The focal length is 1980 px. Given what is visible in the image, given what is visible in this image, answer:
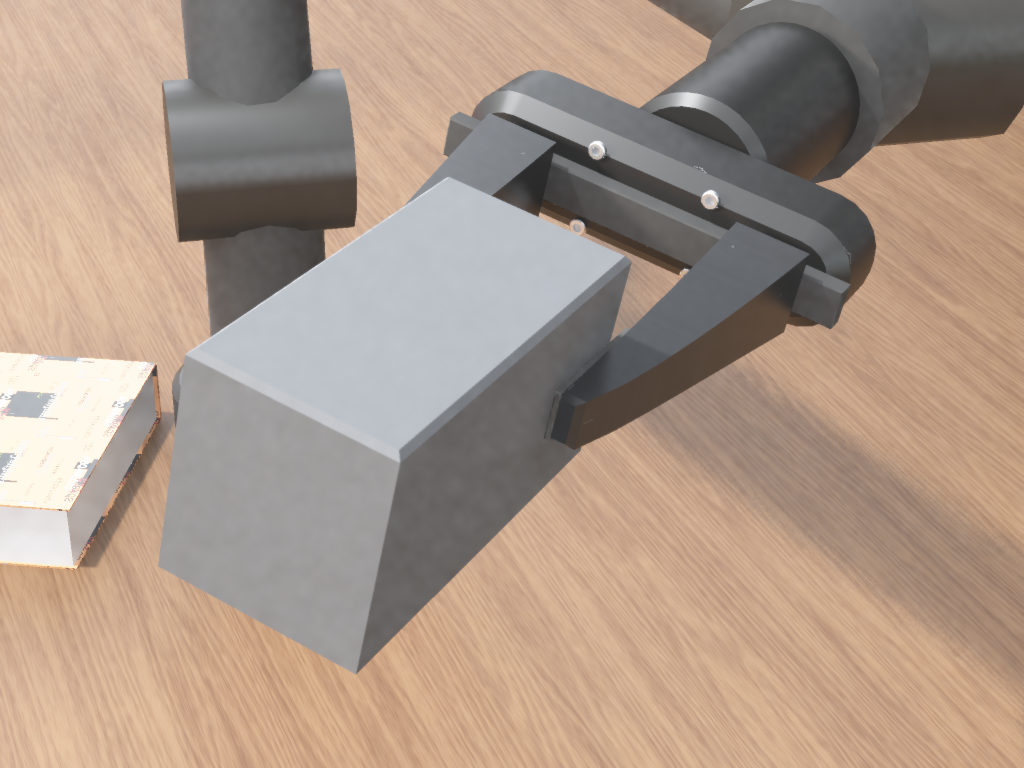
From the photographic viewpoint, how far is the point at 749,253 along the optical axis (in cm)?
49.8

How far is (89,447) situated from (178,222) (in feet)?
0.393

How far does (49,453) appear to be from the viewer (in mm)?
948

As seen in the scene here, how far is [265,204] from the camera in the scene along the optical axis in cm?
92.8

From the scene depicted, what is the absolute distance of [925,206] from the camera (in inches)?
50.59

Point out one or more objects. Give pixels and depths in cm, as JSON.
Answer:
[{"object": "block", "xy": [382, 417], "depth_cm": 37.9}]

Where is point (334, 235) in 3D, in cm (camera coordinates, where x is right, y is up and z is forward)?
(-11.1, 9.3, 124.2)

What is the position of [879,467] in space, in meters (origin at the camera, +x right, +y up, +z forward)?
(0.187, -0.042, 1.004)

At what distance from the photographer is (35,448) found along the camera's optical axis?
0.952 meters

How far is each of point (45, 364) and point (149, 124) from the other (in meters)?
0.414

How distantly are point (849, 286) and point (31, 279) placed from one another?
0.777 meters

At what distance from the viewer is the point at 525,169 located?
20.21 inches

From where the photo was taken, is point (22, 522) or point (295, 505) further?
point (22, 522)

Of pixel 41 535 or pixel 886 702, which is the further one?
pixel 41 535

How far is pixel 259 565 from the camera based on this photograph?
0.401 metres

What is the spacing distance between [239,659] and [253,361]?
1.635ft

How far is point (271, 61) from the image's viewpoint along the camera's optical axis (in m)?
0.922
